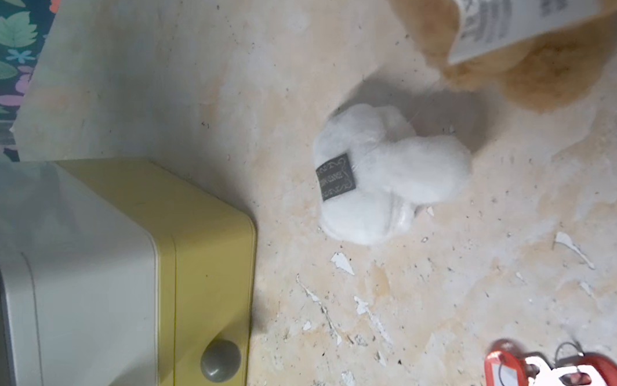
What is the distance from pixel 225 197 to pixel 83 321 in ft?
0.44

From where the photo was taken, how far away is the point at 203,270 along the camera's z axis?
29.8 centimetres

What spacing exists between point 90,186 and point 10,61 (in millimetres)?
464

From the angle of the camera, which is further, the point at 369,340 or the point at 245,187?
the point at 245,187

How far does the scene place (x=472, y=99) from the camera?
0.18 m

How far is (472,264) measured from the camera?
193mm

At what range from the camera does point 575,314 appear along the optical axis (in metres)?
0.16

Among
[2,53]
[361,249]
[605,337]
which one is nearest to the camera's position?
[605,337]

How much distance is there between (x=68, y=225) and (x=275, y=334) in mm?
158

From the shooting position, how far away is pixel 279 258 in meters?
0.31

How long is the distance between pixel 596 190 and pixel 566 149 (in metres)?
0.02

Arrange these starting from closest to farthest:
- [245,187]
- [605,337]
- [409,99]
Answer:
[605,337] → [409,99] → [245,187]

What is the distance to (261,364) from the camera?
0.34m

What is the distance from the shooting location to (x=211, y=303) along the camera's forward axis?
1.021 feet

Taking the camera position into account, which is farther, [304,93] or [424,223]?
[304,93]

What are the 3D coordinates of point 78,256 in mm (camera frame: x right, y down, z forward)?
(-125, 34, 248)

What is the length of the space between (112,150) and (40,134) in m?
0.26

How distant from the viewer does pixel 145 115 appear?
440 mm

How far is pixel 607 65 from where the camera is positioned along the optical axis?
141 mm

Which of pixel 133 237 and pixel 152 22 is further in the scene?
pixel 152 22

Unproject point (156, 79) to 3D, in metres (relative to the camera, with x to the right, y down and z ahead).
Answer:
(-0.140, -0.100, 0.415)

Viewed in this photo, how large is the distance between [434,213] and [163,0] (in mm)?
317

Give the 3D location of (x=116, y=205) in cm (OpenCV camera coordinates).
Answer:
(-13.5, 1.0, 31.9)
